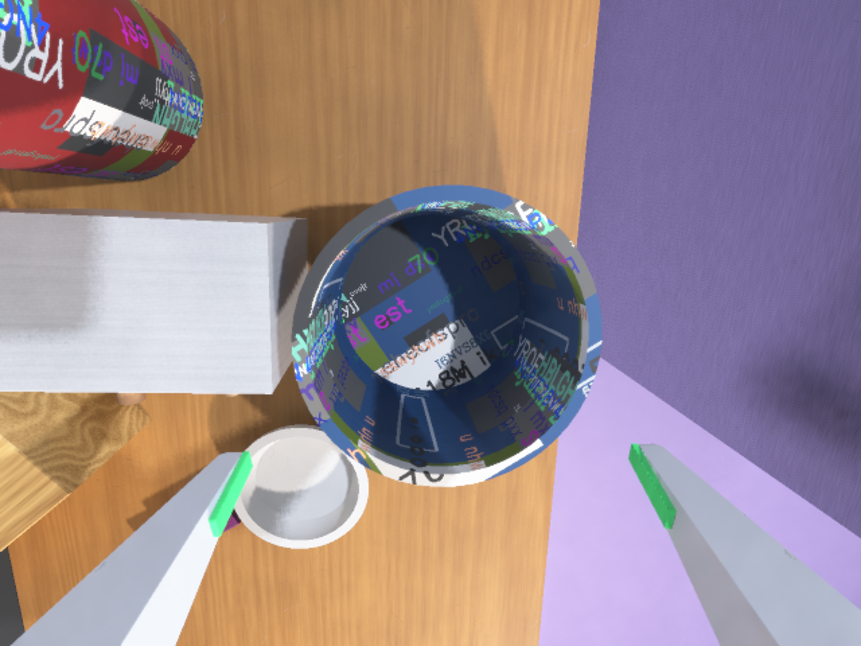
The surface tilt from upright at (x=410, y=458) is 2 deg.
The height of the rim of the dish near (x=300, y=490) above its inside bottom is 1.1 cm.
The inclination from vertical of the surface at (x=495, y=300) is 90 deg.
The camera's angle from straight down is 14 deg.
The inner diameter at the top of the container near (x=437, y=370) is 9.0 cm.
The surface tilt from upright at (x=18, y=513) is 90 deg.
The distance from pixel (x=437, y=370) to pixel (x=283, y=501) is 10.2 cm.
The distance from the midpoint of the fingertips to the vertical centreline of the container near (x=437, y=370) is 1.7 cm.
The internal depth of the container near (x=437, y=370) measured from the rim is 6.6 cm.
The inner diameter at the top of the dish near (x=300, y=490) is 5.5 cm.
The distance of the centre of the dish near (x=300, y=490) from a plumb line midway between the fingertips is 8.9 cm.
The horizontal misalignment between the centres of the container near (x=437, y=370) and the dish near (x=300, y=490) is 10.6 cm.
